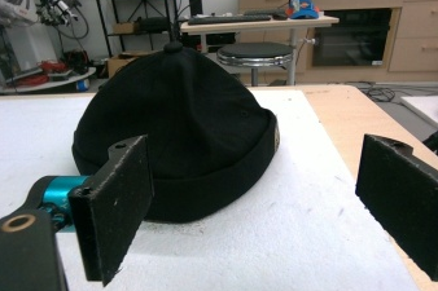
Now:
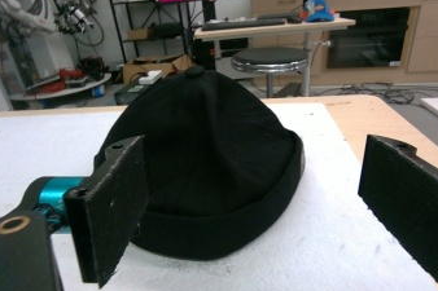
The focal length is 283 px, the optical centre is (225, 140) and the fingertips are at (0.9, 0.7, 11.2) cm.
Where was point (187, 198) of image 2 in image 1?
[162, 163]
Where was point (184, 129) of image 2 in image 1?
[162, 101]
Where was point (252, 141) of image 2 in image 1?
[228, 116]
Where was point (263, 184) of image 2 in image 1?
[236, 152]
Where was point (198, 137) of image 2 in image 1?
[175, 107]
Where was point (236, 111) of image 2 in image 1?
[214, 90]
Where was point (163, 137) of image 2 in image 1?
[141, 108]
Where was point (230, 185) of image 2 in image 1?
[203, 152]
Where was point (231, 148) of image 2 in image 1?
[208, 120]
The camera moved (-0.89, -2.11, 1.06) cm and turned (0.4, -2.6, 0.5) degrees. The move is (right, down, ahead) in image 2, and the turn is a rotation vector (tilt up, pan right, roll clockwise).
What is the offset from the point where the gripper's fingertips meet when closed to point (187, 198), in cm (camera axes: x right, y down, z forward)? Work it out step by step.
In image 1: (162, 163)
Lens distortion: small
Without the rotation = (162, 163) rotated by (-0.4, 2.6, -0.5) degrees = (176, 165)
Shift in y = 165 − 198 = -33 px
Pixels from centre = 165 − 140 = 25 px
Depth = (focal length × move down − pixels from centre × move ahead) ÷ shift = (283 × (-2.11) − 25 × 1.06) ÷ (-33) = (-597.13 − 26.5) ÷ (-33) = -623.63 ÷ (-33) = 18.9 cm
Right of the camera = (x − centre x) × depth ÷ focal length = (187 − 225) × 18.9 ÷ 283 = -2.5 cm
Down from the camera = (y − centre y) × depth ÷ focal length = (198 − 140) × 18.9 ÷ 283 = 3.9 cm
Offset = (right, down, depth) − fingertips = (-2.5, 3.9, 18.9) − (0.9, 0.7, 11.2) = (-3.4, 3.2, 7.7) cm
Between the fingers? no
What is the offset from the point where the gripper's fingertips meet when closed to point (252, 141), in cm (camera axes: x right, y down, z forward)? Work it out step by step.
In image 1: (228, 116)
Lens distortion: small
Without the rotation = (228, 116) rotated by (-0.4, 2.6, -0.5) degrees = (241, 118)
Shift in y = 118 − 141 = -23 px
Pixels from centre = 118 − 140 = -22 px
Depth = (focal length × move down − pixels from centre × move ahead) ÷ shift = (283 × (-2.11) − (-22) × 1.06) ÷ (-23) = (-597.13 − (-23.32)) ÷ (-23) = -573.81 ÷ (-23) = 24.9 cm
Right of the camera = (x − centre x) × depth ÷ focal length = (252 − 225) × 24.9 ÷ 283 = 2.4 cm
Down from the camera = (y − centre y) × depth ÷ focal length = (141 − 140) × 24.9 ÷ 283 = 0.1 cm
Offset = (right, down, depth) − fingertips = (2.4, 0.1, 24.9) − (0.9, 0.7, 11.2) = (1.5, -0.6, 13.7) cm
Between the fingers? no
